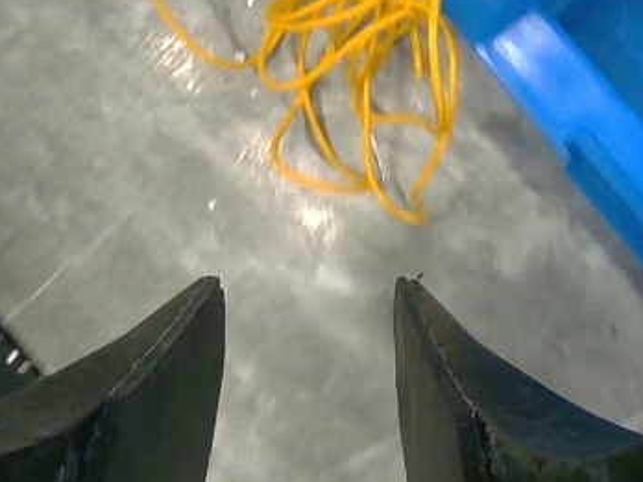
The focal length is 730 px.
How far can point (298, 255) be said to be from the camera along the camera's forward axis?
0.696 ft

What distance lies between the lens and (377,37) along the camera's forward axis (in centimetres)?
19.4

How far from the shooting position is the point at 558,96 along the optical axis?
0.137 metres

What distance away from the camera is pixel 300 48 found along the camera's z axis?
7.89 inches

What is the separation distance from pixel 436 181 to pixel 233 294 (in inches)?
2.71

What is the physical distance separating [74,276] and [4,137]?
49 mm

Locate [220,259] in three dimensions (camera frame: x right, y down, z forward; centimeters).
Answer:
(-3.0, 0.5, 21.8)

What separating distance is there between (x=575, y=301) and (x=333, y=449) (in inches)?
3.23

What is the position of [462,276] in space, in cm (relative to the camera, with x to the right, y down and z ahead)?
(3.9, 1.0, 20.2)

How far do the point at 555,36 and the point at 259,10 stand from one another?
0.097 m

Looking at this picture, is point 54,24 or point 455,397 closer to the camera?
point 455,397

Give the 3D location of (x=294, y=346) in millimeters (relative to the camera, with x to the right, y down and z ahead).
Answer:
(-8, 31, 216)

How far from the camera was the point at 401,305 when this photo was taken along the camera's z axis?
0.133 metres

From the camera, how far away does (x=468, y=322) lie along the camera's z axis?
0.666 ft

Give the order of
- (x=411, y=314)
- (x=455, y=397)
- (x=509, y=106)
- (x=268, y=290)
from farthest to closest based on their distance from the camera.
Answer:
(x=268, y=290)
(x=509, y=106)
(x=411, y=314)
(x=455, y=397)

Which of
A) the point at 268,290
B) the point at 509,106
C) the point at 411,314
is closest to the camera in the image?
the point at 411,314

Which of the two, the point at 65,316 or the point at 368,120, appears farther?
the point at 65,316

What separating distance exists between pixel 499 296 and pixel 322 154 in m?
0.063

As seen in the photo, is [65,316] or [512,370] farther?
[65,316]

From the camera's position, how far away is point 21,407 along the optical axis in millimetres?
83

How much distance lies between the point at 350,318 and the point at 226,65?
0.268ft

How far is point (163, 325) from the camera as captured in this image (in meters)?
0.115

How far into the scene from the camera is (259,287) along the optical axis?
8.51 inches
